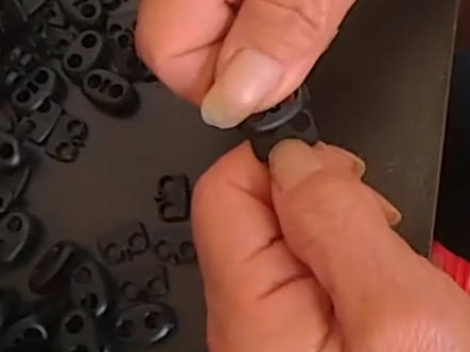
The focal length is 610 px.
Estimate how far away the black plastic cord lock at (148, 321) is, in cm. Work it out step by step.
Edge pixels: (115, 323), (174, 323)
True size ≈ 2.1 cm
Size in pixels = 174 - 115 = 59 px
Distance from the camera = focal length × true size / size in pixels = 610 × 2.1 / 59 = 21.7 cm
